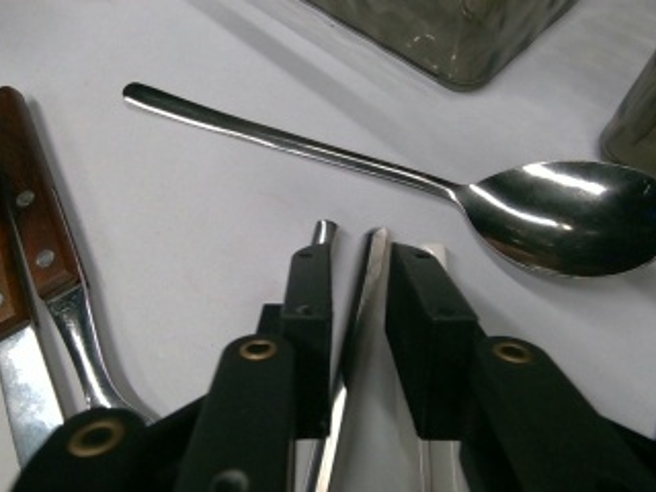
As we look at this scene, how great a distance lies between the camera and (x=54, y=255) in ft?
0.44

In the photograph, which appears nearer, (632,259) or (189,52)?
(632,259)

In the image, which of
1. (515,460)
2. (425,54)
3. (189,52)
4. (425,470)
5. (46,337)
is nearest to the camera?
(515,460)

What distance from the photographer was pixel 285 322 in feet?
0.24

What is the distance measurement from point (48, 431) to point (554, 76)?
190 mm

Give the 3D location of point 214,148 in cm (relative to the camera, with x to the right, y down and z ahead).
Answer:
(-4.0, -3.5, 15.7)

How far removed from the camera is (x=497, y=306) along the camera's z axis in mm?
121

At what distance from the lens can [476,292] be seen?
0.12 meters

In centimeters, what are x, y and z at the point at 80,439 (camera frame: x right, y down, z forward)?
(-3.1, 2.4, 5.5)

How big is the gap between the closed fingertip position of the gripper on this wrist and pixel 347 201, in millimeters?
35

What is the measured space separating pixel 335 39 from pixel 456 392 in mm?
145

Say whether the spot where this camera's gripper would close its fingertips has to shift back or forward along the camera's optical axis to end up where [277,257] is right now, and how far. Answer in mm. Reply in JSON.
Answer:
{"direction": "forward", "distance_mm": 22}

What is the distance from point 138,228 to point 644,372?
149mm

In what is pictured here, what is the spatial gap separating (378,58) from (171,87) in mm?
81

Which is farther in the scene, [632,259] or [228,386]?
[632,259]

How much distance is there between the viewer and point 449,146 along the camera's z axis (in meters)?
0.14

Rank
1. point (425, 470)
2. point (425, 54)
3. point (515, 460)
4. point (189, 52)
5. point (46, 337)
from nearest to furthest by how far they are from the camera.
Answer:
point (515, 460) < point (425, 470) < point (46, 337) < point (425, 54) < point (189, 52)

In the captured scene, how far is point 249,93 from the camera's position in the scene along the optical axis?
0.547ft

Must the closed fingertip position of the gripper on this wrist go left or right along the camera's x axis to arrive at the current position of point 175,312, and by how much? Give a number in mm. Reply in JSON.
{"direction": "left", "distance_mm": 51}

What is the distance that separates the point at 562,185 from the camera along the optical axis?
4.77 inches

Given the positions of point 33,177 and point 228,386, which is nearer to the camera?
point 228,386

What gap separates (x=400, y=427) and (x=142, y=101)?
0.15 m

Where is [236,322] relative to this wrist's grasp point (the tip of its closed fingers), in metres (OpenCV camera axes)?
(-0.032, 0.015, 0.014)

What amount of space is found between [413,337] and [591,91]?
0.12 m

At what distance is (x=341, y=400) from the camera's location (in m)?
0.11

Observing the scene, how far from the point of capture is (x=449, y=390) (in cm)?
7.4

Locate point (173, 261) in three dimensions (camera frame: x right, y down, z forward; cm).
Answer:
(-4.9, 0.5, 13.9)
